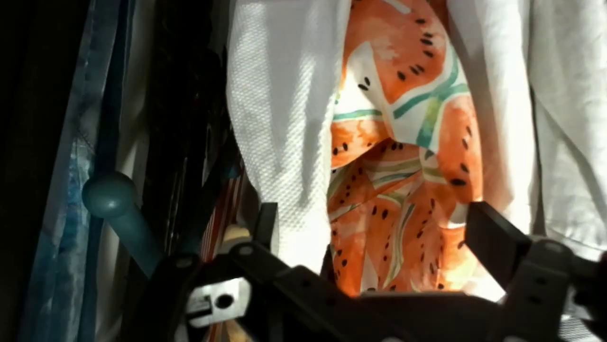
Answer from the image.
Q1. distance from camera to the point at (528, 211) (inches)? Digits only.
A1. 6.7

Q2. Work out how far the point at (79, 150) is from the camera's viewpoint. (Unit: inches) Digits only.
A2. 9.1

Q3. Need depth of the point at (584, 104) from the camera. (Unit: inches) Digits only.
A3. 6.1

Q4. How much further from the lens than the point at (528, 29) is the point at (35, 311) (inches)? Digits only.
A4. 1.1

Q5. For the log: distance between the point at (528, 211) and the point at (79, 150) (inches)? Digits only.
A5. 10.5

